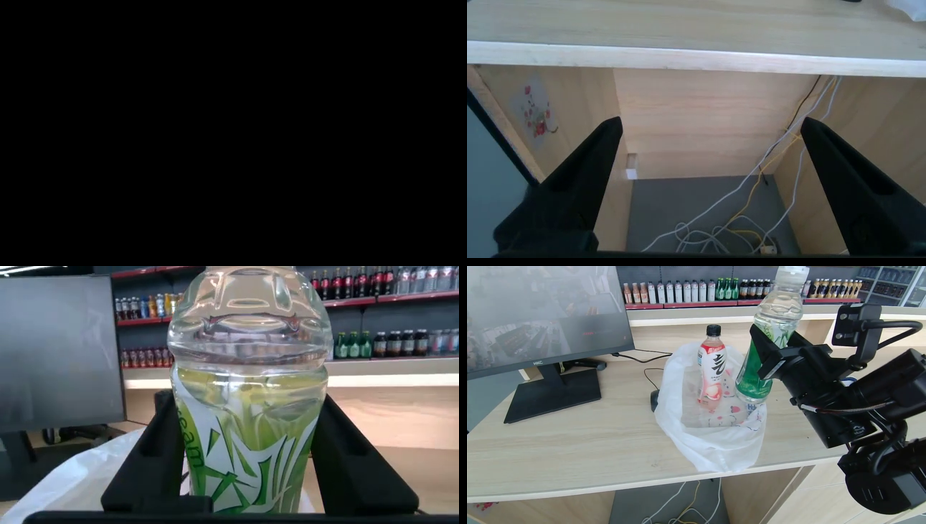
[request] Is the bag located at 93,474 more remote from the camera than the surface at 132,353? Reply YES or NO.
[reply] NO
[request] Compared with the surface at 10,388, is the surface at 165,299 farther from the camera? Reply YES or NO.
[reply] YES
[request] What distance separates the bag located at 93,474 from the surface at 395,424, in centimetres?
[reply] 51
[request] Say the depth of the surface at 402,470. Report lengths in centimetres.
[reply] 40
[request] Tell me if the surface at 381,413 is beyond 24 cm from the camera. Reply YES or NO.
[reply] YES
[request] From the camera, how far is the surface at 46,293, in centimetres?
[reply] 42
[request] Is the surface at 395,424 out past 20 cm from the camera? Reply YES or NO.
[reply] YES
